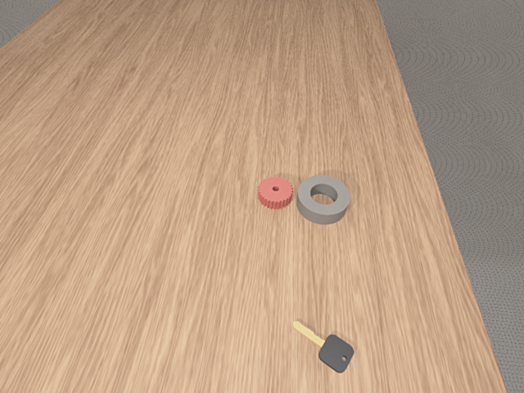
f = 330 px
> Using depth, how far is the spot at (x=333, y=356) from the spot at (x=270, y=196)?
18.0 cm
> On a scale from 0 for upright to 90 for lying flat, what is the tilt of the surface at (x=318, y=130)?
90 deg
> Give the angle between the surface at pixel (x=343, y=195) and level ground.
0 deg
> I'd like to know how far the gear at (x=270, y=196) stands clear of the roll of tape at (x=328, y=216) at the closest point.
0.6 cm
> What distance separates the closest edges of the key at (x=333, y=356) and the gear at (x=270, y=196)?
13.3 cm
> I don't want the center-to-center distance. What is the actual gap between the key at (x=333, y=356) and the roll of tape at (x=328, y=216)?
11.7 cm
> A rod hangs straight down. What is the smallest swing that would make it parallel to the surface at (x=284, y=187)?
90 deg
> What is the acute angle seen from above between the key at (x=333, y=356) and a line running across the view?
36 deg
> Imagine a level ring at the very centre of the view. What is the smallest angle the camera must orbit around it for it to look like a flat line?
50 deg
